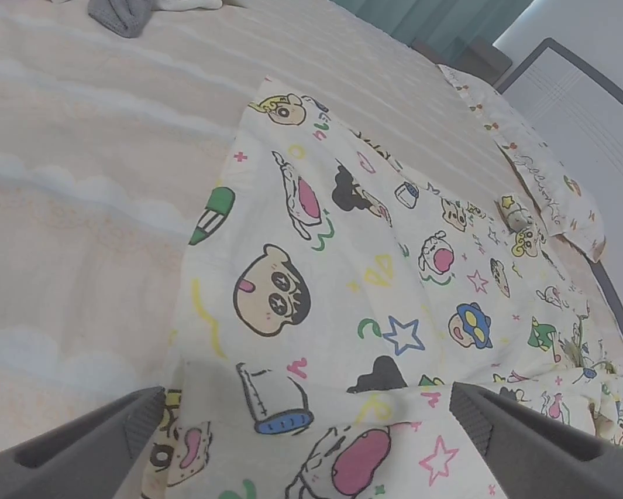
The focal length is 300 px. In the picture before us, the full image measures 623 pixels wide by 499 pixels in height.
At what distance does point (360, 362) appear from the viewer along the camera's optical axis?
135 millimetres

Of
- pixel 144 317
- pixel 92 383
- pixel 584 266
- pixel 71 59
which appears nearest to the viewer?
pixel 92 383

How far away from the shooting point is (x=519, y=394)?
0.594ft

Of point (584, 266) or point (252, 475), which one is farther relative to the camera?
point (584, 266)

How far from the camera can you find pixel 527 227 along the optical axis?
1.179ft

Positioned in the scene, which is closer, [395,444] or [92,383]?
[92,383]

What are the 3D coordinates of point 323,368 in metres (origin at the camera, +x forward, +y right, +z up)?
(0.124, 0.005, -0.050)

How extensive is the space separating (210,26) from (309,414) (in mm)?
376

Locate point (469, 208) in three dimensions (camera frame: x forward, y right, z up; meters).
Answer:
(0.319, 0.179, 0.045)

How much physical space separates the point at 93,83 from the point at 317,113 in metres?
0.17

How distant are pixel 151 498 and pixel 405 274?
7.14 inches

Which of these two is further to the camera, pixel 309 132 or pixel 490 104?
pixel 490 104

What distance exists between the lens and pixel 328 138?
0.23 meters

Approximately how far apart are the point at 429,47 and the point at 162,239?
173.4 centimetres

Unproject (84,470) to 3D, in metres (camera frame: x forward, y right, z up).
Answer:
(0.047, -0.049, -0.049)

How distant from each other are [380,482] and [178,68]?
0.29 metres

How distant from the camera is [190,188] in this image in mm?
152

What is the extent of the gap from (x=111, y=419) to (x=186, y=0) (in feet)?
1.36

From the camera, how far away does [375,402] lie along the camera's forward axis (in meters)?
0.13

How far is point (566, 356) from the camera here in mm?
271

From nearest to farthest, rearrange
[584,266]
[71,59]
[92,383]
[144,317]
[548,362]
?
[92,383]
[144,317]
[71,59]
[548,362]
[584,266]

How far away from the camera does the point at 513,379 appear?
0.20m

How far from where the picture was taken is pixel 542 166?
60.9cm
